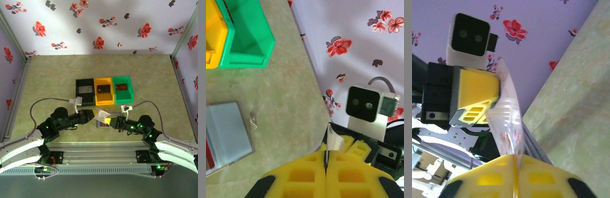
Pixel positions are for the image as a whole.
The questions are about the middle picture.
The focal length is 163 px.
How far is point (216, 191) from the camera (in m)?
0.229
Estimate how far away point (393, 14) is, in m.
0.635
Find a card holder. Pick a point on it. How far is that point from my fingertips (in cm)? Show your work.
Where the fingertips would meet: pixel (326, 149), depth ≈ 9.5 cm
Card holder: pixel (225, 130), depth ≈ 26.1 cm
Forward = object depth - fingertip depth = 26.1 - 9.5 = 16.6 cm
Right of the fingertips ≈ -16.2 cm
Down from the fingertips ≈ 2.1 cm
Straight-line distance = √(forward² + right² + down²) = √(16.6² + (-16.2)² + 2.1²) = 23.3 cm
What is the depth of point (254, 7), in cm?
34.8
